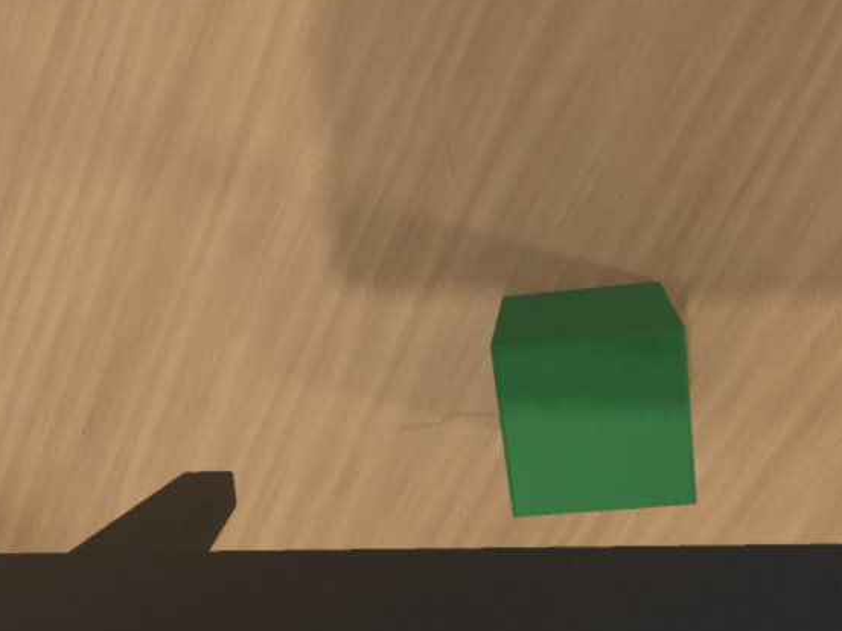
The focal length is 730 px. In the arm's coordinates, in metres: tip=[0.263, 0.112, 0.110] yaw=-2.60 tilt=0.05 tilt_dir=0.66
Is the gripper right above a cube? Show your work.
Cube: at (594, 400)
Going straight down, the gripper lands at: (586, 404)
Gap right in the image ≈ 0.001 m
Gap up in the image ≈ 0.000 m
Image right, in the arm's axes = (cos(yaw), sin(yaw)) = (cos(-2.60), sin(-2.60)) = (-0.857, -0.516)
Image up, in the arm's axes = (-sin(yaw), cos(yaw)) = (0.516, -0.857)
Move = gap right * image right + gap up * image up = 0.001 * (-0.857, -0.516) + 0.000 * (0.516, -0.857) = (-0.001, -0.001) m
Goal = tip + move = (0.263, 0.112) + (-0.001, -0.001) = (0.262, 0.111) m
Length of the move = sqrt((-0.001)^2 + (-0.001)^2) = 0.001 m
Lined up (within 0.02 m)? 0.001 < 0.02, so yes
